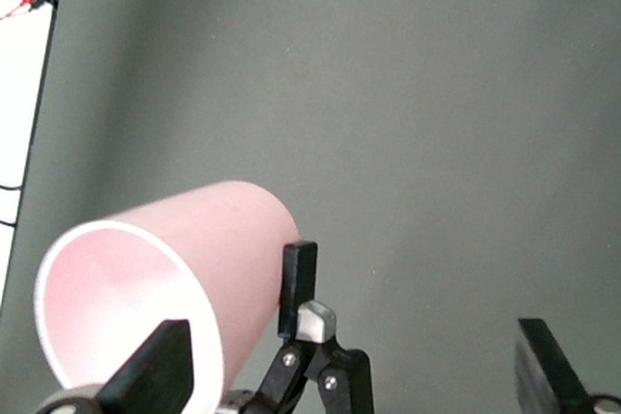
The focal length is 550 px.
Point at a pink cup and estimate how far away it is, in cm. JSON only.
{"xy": [194, 255], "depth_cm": 23.2}
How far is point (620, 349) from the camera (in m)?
0.657
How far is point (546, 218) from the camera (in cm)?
62.1
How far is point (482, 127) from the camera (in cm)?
60.0
